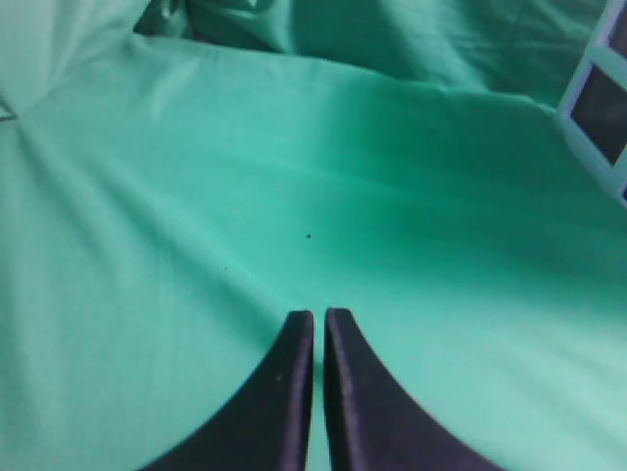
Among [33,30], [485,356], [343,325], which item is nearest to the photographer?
[343,325]

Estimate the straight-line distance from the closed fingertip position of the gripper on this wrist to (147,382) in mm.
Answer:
174

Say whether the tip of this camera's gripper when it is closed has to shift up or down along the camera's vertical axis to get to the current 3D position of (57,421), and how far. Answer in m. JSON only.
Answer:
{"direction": "down", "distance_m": 0.063}

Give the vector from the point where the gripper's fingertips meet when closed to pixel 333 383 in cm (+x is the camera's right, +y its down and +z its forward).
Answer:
(0.1, -0.2, -3.0)

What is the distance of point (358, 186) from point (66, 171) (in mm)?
258

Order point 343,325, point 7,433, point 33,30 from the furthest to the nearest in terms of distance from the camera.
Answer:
1. point 33,30
2. point 7,433
3. point 343,325

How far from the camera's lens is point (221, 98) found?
56.5 cm

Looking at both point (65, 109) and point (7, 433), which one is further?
point (65, 109)

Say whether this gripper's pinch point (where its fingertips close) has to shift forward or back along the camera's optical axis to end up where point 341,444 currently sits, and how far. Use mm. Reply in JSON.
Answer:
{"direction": "back", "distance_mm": 50}

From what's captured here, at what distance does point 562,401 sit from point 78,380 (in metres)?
0.28

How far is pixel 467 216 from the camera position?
456 mm

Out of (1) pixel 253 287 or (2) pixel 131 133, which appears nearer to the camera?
(1) pixel 253 287

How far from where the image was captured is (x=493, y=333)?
13.19 inches

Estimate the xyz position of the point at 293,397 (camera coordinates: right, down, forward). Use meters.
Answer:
(-0.004, 0.029, 0.078)

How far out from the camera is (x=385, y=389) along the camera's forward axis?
0.08 m

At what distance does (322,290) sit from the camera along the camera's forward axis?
34.2 cm

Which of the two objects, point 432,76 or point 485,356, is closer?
point 485,356

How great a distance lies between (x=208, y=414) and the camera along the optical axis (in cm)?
25.0

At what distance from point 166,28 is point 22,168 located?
1.066ft

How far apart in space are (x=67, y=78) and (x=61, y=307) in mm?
340

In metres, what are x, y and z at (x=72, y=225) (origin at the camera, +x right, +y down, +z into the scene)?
(-0.178, 0.002, 0.352)

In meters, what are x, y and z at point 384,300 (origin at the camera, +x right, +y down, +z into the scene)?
(0.049, 0.056, 0.344)

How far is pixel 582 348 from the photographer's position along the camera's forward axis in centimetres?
33.5

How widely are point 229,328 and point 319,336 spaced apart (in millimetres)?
206

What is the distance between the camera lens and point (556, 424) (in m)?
0.28

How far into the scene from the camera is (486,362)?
31.1cm

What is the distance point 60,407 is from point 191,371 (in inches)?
2.54
